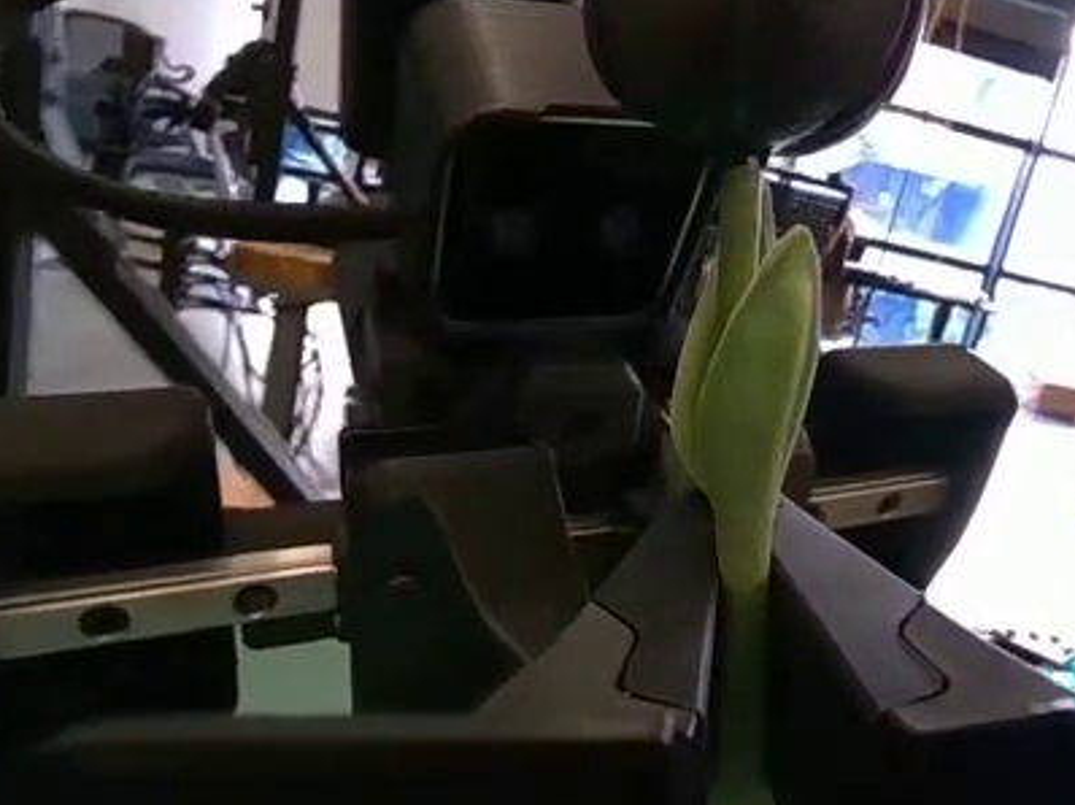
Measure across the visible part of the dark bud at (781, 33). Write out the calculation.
True size ≈ 3.3 cm
Edge pixels: (587, 33), (916, 33)
Apparent size = 916 - 587 = 329 px
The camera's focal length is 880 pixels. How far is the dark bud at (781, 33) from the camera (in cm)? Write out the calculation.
Depth = focal length * true size / apparent size = 880 * 3.3 / 329 = 8.8 cm
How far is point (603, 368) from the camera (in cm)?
15.8
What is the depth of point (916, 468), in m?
0.18
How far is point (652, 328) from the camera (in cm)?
16.4
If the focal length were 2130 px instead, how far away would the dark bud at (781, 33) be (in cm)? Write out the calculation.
Depth = focal length * true size / apparent size = 2130 * 3.3 / 329 = 21.4 cm
